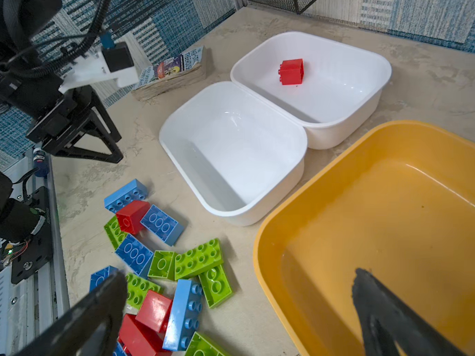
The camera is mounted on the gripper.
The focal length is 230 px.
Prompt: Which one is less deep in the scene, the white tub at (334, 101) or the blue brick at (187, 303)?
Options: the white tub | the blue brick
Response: the blue brick

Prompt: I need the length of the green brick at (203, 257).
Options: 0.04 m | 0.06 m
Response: 0.06 m

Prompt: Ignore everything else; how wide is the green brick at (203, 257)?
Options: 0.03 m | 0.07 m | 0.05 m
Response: 0.03 m

